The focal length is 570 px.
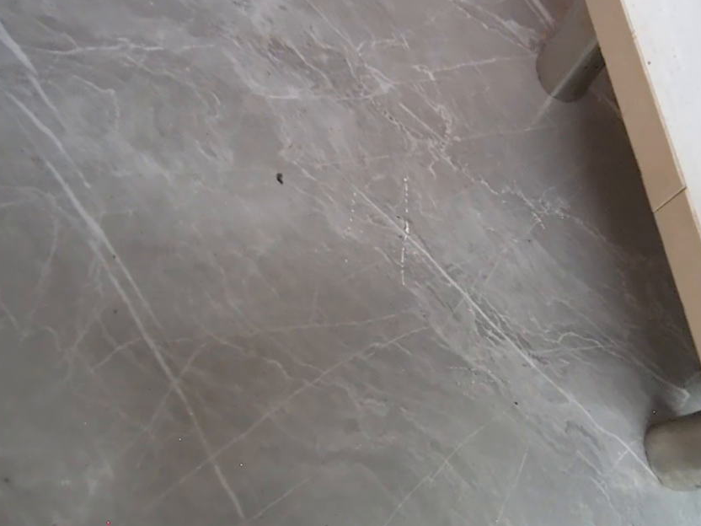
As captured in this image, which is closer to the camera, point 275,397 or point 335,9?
point 275,397

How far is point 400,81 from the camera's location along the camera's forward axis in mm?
236

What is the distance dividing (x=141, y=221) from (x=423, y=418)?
10.8cm

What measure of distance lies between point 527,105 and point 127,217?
0.526 ft

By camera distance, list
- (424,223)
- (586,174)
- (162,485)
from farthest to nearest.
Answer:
(586,174) > (424,223) > (162,485)

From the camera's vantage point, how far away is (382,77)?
9.27 inches

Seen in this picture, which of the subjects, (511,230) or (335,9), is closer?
(511,230)

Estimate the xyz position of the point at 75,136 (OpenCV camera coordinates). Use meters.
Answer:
(-0.084, -0.036, 0.206)

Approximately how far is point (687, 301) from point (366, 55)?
151mm

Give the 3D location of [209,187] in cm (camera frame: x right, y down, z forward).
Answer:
(-4.5, -2.2, 20.6)

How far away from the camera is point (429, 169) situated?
0.223 m

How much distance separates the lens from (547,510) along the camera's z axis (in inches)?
7.04

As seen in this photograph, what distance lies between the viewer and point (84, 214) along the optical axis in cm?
19.6

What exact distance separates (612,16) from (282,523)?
0.604ft

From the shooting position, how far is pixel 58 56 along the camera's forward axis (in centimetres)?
21.6

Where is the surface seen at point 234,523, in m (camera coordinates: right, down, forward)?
(-0.032, 0.071, 0.167)

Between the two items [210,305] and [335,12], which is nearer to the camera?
[210,305]

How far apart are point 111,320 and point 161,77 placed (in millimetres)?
83

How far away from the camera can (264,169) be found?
0.212m

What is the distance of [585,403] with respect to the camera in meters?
0.195

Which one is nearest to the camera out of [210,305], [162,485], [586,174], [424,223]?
[162,485]

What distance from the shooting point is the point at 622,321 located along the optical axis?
21.0 centimetres

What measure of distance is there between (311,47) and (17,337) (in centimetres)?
13.7
